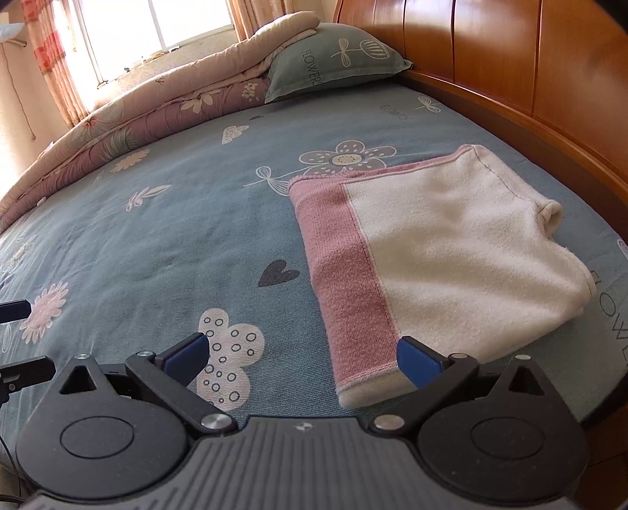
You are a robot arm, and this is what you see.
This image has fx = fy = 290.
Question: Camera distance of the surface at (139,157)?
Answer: Roughly 29.9 in from the viewpoint.

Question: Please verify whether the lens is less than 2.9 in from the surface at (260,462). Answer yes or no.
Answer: yes

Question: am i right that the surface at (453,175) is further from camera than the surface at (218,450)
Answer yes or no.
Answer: yes

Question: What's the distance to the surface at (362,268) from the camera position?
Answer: About 8.4 in.

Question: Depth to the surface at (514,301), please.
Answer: Roughly 6.6 in.

